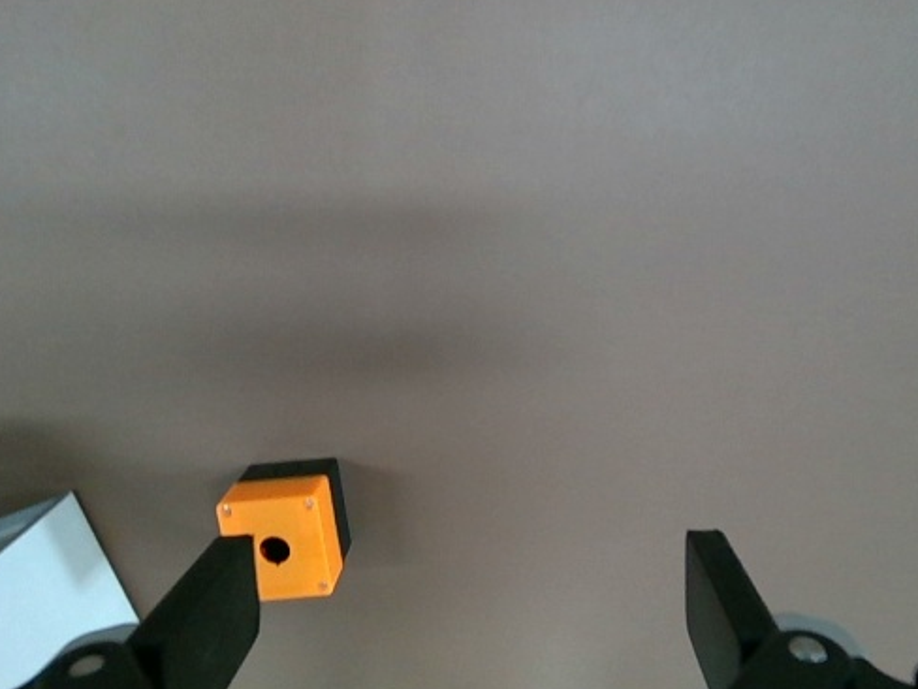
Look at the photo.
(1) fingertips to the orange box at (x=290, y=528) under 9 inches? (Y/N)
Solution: N
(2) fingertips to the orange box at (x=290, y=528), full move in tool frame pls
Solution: 5.8 inches left, 6.1 inches down, 13.1 inches forward
